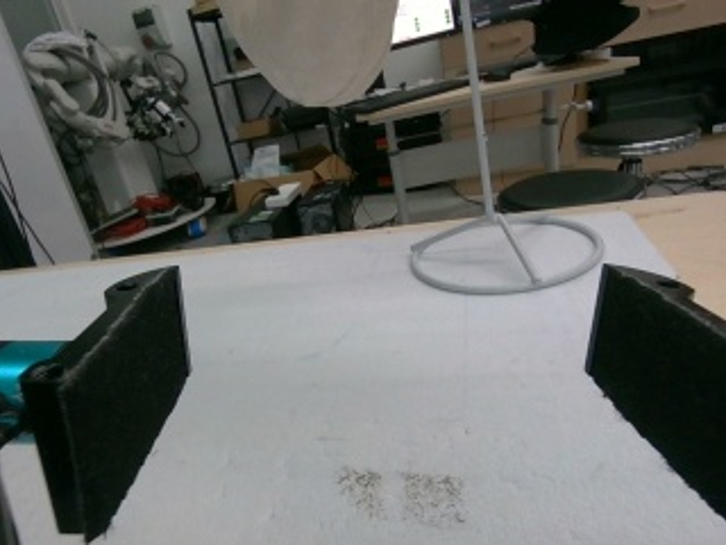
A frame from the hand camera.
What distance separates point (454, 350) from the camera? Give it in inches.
About 11 in.

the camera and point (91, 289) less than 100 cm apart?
Yes.

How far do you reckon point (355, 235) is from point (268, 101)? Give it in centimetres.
About 310 cm.

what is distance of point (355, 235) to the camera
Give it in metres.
About 0.48 m.

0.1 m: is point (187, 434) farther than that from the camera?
Yes.

